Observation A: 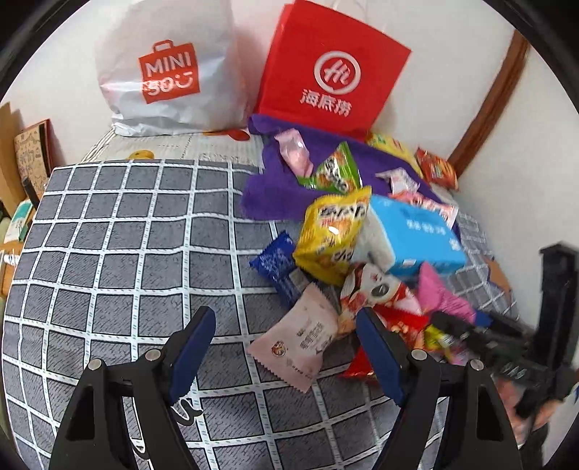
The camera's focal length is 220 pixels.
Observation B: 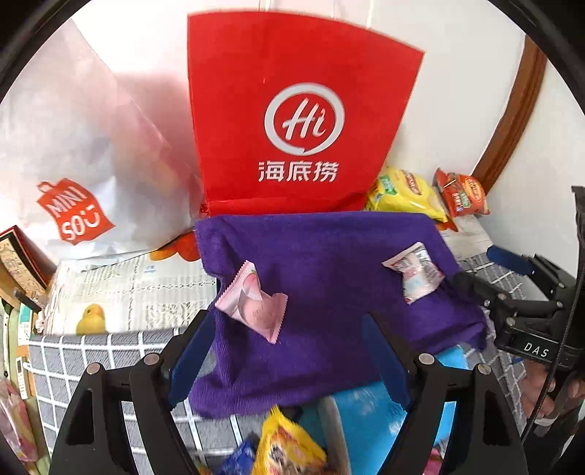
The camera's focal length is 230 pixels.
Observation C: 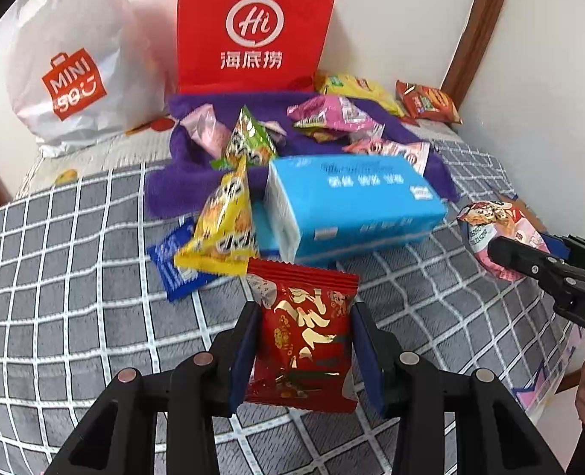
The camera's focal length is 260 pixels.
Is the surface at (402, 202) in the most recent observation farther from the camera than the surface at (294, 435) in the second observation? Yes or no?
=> Yes.
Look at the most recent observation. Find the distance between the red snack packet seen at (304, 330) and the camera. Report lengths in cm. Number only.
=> 9.9
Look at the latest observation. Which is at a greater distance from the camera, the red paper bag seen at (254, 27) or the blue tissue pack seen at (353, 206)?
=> red paper bag
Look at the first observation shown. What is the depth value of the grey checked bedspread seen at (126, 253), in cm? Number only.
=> 16.1
